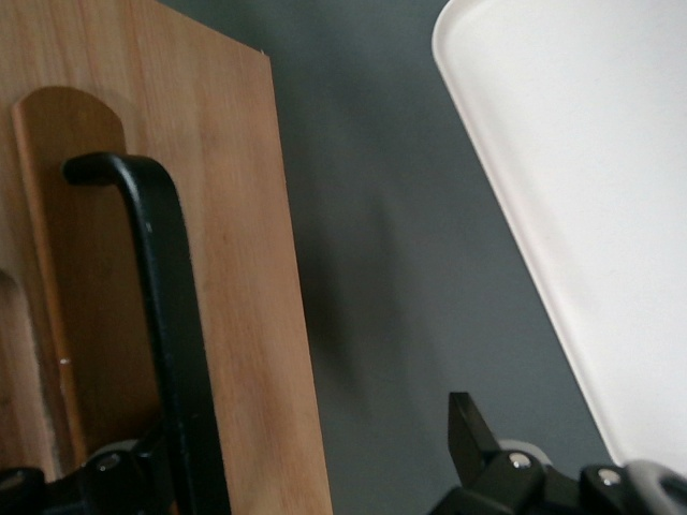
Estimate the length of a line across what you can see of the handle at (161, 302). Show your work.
Real size ≈ 9.6 cm
Opposite edges: (110, 154), (228, 494)
Apparent size = √((228 - 110)² + (494 - 154)²) = 360 px
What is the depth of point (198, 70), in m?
0.172
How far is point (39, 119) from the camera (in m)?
0.115
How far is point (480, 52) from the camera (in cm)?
31.8
